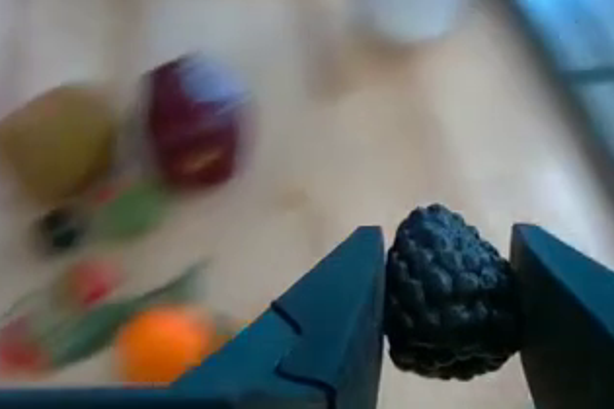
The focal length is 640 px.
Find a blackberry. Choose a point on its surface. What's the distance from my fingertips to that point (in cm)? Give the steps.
Where the fingertips would meet: pixel (458, 262), depth ≈ 10.9 cm
Blackberry: pixel (453, 295), depth ≈ 9.6 cm
Forward = object depth - fingertip depth = 9.6 - 10.9 = -1.3 cm
Right of the fingertips ≈ -0.2 cm
Down from the fingertips ≈ 0.3 cm
Distance = √(forward² + right² + down²) = √((-1.3)² + (-0.2)² + 0.3²) = 1.3 cm
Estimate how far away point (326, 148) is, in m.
0.444
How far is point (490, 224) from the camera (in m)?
0.438
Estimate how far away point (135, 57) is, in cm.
45.3
